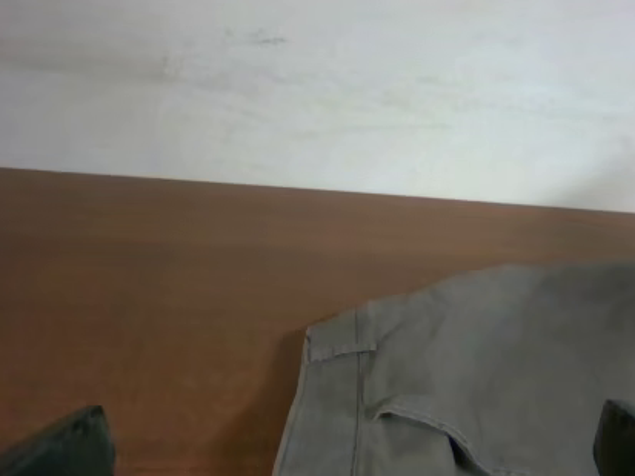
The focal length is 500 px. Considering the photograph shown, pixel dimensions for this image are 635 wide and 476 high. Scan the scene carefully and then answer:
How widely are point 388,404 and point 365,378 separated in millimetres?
32

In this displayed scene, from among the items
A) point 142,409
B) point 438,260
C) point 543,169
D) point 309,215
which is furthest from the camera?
point 543,169

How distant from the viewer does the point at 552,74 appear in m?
0.564

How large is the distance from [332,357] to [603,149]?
1.552 ft

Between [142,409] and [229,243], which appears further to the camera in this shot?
[229,243]

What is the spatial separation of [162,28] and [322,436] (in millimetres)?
451

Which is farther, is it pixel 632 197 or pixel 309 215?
pixel 632 197

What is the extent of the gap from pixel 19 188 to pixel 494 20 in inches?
21.65

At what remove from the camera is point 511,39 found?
546mm

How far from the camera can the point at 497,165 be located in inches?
24.23

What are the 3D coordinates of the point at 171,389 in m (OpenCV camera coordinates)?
(-0.094, 0.099, 0.330)

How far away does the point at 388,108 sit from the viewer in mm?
582

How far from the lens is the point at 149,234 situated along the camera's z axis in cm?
50.4

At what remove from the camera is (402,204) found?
0.609 meters

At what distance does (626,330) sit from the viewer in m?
0.414

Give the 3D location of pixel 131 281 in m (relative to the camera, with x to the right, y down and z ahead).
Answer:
(-0.155, 0.037, 0.432)

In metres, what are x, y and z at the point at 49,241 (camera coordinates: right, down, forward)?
(-0.245, 0.004, 0.479)

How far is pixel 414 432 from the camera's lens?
302 millimetres

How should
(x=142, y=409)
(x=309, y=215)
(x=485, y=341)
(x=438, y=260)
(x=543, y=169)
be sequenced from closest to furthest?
(x=142, y=409) < (x=485, y=341) < (x=438, y=260) < (x=309, y=215) < (x=543, y=169)

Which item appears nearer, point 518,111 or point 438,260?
point 438,260

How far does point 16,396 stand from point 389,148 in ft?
1.467

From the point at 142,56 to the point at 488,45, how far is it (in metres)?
0.378

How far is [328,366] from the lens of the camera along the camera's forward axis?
0.353 meters
